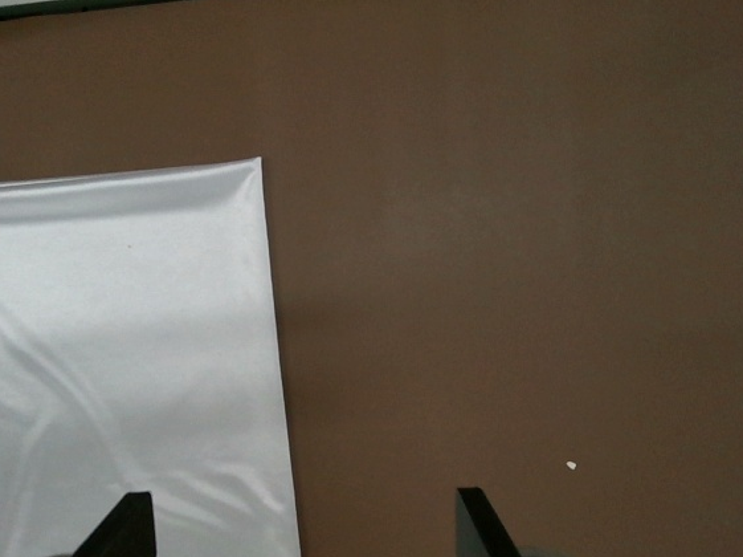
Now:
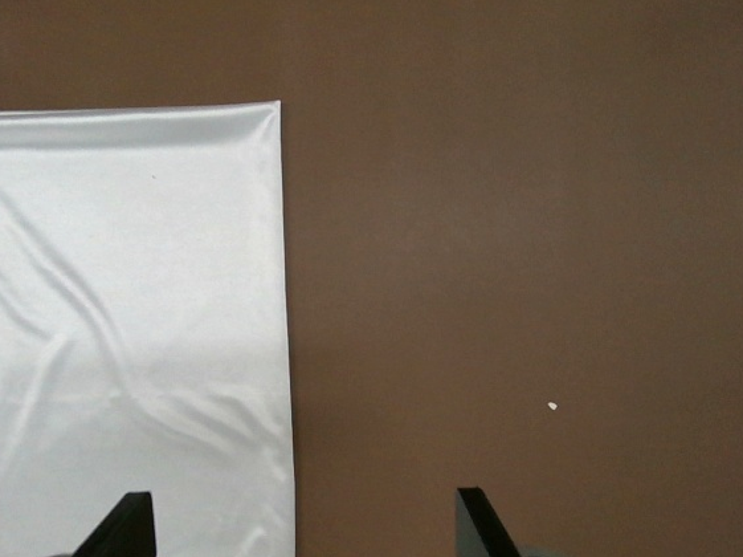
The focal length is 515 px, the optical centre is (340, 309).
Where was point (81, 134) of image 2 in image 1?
[48, 205]
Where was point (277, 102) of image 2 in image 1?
[258, 160]
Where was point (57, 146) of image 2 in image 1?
[24, 219]
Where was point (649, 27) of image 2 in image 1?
[655, 54]
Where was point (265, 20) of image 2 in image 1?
[239, 70]
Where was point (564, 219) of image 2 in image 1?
[573, 267]
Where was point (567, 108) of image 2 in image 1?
[571, 147]
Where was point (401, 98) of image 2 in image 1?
[391, 147]
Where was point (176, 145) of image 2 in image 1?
[152, 211]
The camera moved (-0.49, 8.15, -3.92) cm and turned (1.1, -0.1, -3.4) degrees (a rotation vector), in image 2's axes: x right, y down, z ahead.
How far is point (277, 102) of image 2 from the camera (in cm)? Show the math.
Same point in image 1: (258, 160)
Lens distortion: small
With the camera's turn undone = (258, 160) rotated by (-1.1, 0.1, 3.4) degrees = (268, 166)
Shift in y = 166 - 102 = 64 px
Pixels from centre = 166 - 309 = -143 px
Depth = (focal length · move down - pixels from centre · move ahead) / shift = (515 · 8.15 - (-143) · (-3.92)) / 64 = (4197.25 - 560.56) / 64 = 3636.69 / 64 = 56.8 cm
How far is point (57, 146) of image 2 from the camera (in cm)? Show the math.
Same point in image 1: (24, 219)
Lens distortion: small
With the camera's turn undone = (24, 219) rotated by (-1.1, 0.1, 3.4) degrees = (32, 211)
Shift in y = 211 - 146 = 65 px
Pixels from centre = 211 - 309 = -98 px
Depth = (focal length · move down - pixels from centre · move ahead) / shift = (515 · 8.15 - (-98) · (-3.92)) / 65 = (4197.25 - 384.16) / 65 = 3813.09 / 65 = 58.7 cm
